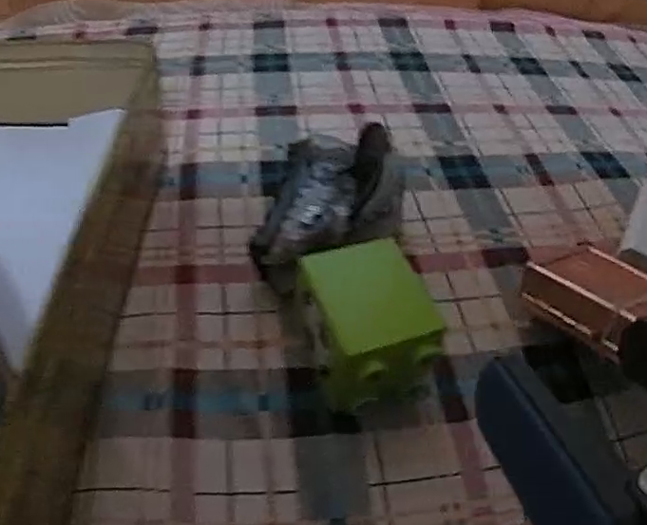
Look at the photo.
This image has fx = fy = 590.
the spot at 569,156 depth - 10.9 in
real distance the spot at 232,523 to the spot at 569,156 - 9.2 in
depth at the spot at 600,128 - 11.9 in
